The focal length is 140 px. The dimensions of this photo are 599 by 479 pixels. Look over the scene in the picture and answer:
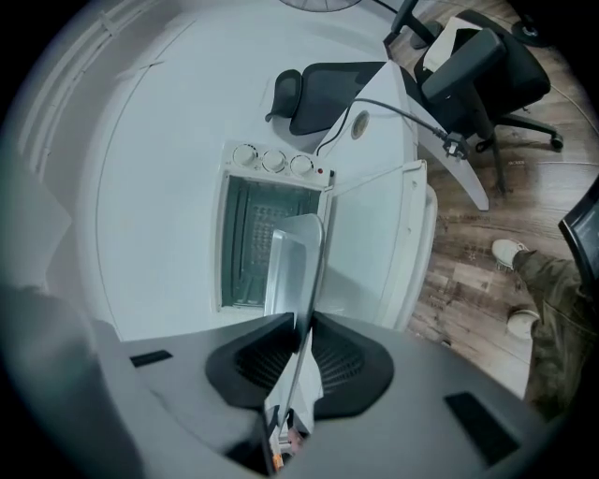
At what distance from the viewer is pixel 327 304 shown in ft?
0.978

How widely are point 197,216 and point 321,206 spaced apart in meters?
0.630

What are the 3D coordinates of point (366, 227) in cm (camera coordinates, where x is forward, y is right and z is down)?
(20.6, 9.9, -2.3)

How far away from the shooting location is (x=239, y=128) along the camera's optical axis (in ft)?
1.902

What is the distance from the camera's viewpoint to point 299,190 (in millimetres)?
343

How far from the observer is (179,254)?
602mm

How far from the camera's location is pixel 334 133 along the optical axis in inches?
14.25

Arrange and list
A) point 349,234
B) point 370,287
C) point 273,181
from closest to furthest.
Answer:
point 370,287 < point 349,234 < point 273,181

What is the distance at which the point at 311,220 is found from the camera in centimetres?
10.6

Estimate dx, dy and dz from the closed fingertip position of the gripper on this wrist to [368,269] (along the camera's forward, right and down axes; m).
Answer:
(0.085, 0.102, -0.014)

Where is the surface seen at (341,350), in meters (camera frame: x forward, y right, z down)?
(0.068, 0.022, 0.062)

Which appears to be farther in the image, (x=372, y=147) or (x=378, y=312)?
(x=372, y=147)

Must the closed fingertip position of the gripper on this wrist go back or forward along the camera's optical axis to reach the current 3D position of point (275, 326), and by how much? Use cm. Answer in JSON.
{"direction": "back", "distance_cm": 2.5}

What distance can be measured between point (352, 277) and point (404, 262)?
0.341 feet

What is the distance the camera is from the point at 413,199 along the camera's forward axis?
0.128m

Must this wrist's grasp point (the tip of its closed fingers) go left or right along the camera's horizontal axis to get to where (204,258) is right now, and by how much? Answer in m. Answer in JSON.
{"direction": "left", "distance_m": 0.495}

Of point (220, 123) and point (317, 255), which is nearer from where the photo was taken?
point (317, 255)

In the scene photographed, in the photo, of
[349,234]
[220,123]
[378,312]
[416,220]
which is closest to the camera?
[416,220]

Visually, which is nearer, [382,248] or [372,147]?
[382,248]

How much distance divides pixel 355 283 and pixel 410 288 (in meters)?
0.095

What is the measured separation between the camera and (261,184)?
325mm

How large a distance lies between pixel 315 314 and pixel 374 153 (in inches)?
9.62

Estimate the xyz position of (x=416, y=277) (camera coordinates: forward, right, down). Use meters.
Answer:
(0.132, 0.130, 0.039)

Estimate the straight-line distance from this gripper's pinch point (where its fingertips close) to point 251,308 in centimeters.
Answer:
28.0

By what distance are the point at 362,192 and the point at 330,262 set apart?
0.159m

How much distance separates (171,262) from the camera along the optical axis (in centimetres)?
59.5

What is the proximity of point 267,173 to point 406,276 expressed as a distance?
303 mm
